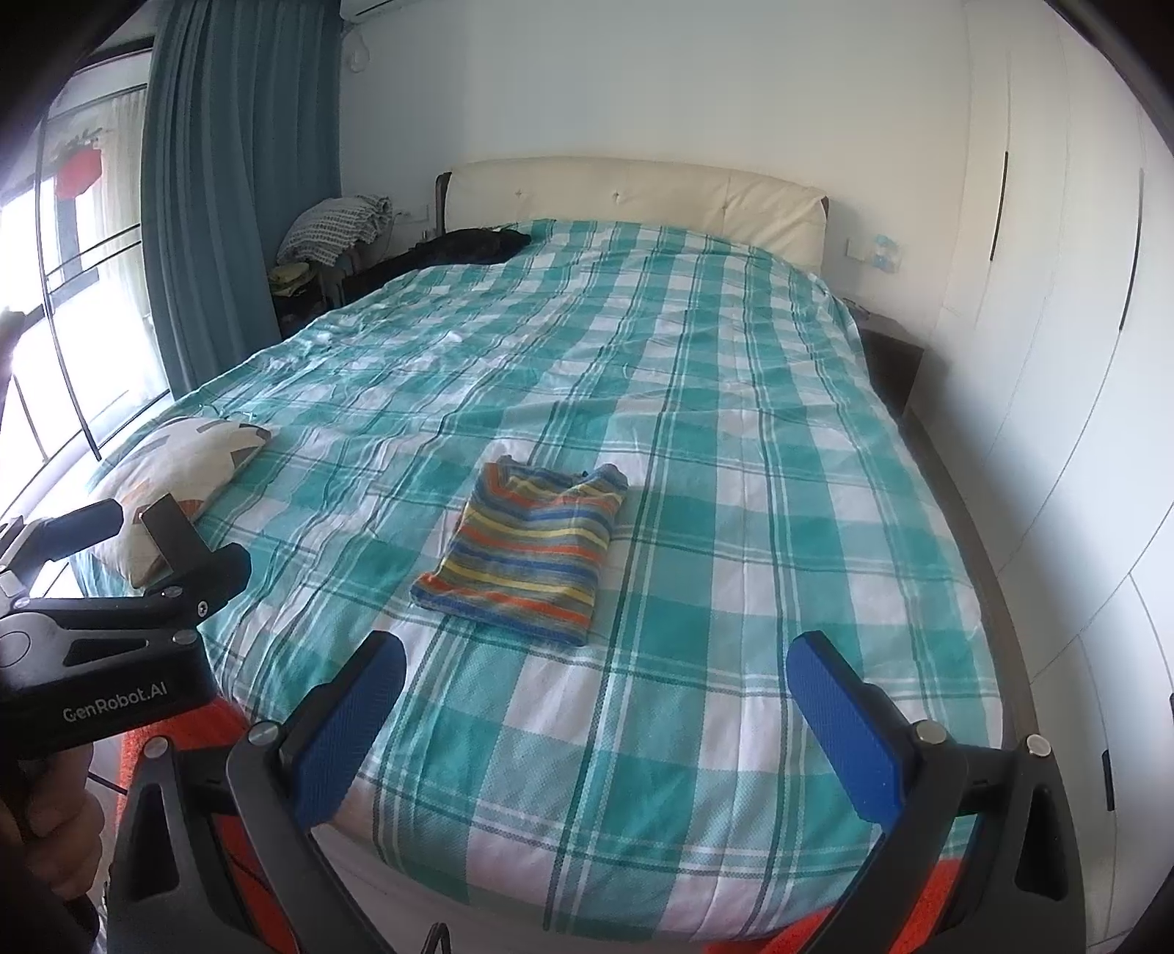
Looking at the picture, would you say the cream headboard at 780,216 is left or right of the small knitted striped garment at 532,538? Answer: Right.
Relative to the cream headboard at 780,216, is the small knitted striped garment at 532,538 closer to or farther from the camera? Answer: Closer.
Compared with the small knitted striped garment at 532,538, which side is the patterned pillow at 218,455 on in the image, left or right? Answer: Left.
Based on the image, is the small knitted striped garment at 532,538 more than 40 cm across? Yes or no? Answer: No.
